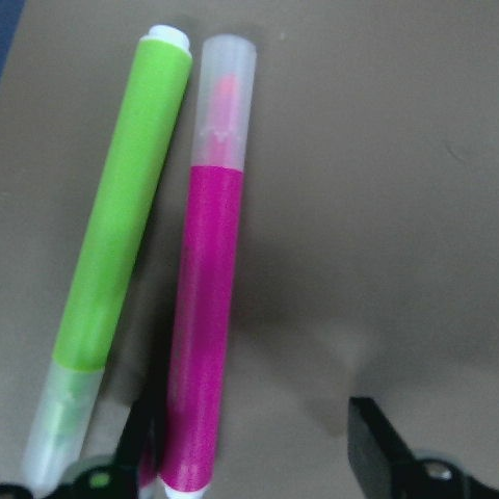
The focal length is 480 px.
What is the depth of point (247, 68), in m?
0.139
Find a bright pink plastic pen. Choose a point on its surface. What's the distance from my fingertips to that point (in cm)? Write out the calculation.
Where the fingertips would meet: at (251, 423), depth ~ 16.0 cm
Bright pink plastic pen: at (229, 54), depth ~ 13.6 cm
Ahead = object depth - fingertip depth = 13.6 - 16.0 = -2.4 cm
Right of the fingertips ~ -0.8 cm
Down from the fingertips ~ -11.3 cm
Total distance = sqrt(ahead**2 + right**2 + down**2) = sqrt((-2.4)**2 + (-0.8)**2 + (-11.3)**2) = 11.6 cm
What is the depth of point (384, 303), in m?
0.154
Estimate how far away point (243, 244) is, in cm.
15.0
